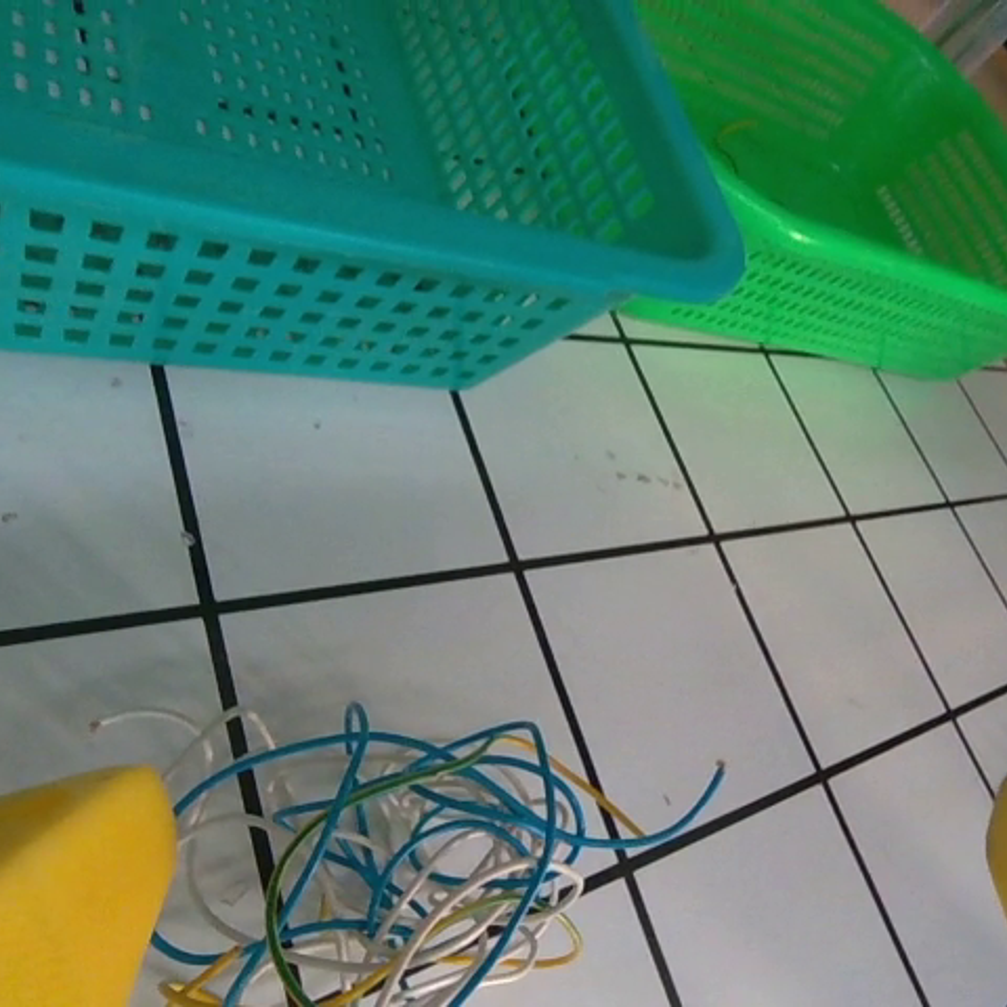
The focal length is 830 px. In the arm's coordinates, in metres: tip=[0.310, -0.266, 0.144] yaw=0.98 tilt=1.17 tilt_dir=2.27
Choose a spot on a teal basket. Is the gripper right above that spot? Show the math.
Teal basket: at (334, 242)
Spot straight below the gripper: (260, 949)
Error right in the image ≈ -0.037 m, ignoring height (the point only appears right of the landing spot because of the viewpoint)
Error up in the image ≈ 0.111 m
Image right, in the arm's axes = (cos(yaw), sin(yaw)) = (cos(0.98), sin(0.98)) = (0.557, 0.830)
Image up, in the arm's axes = (-sin(yaw), cos(yaw)) = (-0.830, 0.557)
Move = error right * image right + error up * image up = -0.037 * (0.557, 0.830) + 0.111 * (-0.830, 0.557) = (-0.113, 0.031) m
Target = tip + move = (0.310, -0.266) + (-0.113, 0.031) = (0.197, -0.235) m
Length of the move = sqrt((-0.113)^2 + 0.031^2) = 0.117 m
Lined up (within 0.02 m)? 0.117 >= 0.02, so no
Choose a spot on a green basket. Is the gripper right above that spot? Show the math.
Green basket: at (894, 263)
Spot straight below the gripper: (260, 949)
Error right in the image ≈ 0.170 m
Error up in the image ≈ 0.247 m
Image right, in the arm's axes = (cos(yaw), sin(yaw)) = (cos(0.98), sin(0.98)) = (0.557, 0.830)
Image up, in the arm's axes = (-sin(yaw), cos(yaw)) = (-0.830, 0.557)
Move = error right * image right + error up * image up = 0.170 * (0.557, 0.830) + 0.247 * (-0.830, 0.557) = (-0.110, 0.279) m
Target = tip + move = (0.310, -0.266) + (-0.110, 0.279) = (0.200, 0.013) m
Length of the move = sqrt((-0.110)^2 + 0.279^2) = 0.300 m
Lined up (within 0.02 m)? 0.300 >= 0.02, so no
